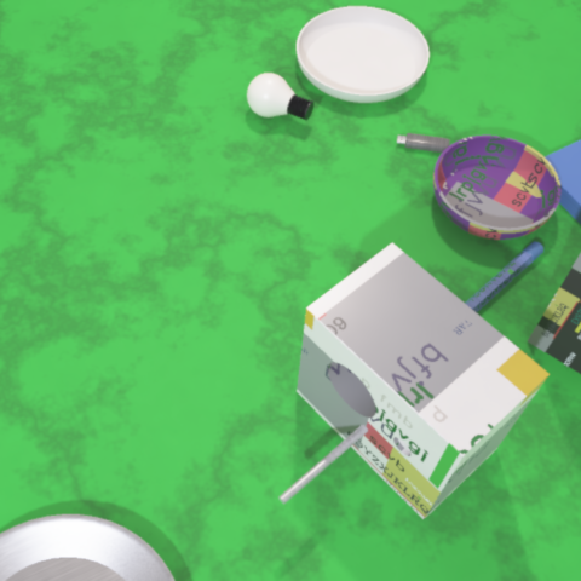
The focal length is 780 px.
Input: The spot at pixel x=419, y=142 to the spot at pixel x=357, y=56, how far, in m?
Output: About 0.116 metres
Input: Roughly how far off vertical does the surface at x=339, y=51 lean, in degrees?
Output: About 90 degrees
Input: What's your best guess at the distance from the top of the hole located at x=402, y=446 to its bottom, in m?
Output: About 0.003 metres
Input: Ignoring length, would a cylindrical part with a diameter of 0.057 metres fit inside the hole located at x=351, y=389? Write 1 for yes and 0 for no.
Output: 0
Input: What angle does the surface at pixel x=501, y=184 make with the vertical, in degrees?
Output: About 90 degrees
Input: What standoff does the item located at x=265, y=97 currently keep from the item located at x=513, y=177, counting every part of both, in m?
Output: About 0.111 metres
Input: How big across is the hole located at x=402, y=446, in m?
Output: About 0.013 metres
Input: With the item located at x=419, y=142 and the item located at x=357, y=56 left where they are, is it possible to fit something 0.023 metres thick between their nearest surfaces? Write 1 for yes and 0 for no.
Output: 1
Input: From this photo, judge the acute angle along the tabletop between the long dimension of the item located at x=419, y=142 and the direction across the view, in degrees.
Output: About 9 degrees
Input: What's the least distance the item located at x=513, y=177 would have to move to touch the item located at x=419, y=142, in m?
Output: About 0.014 metres
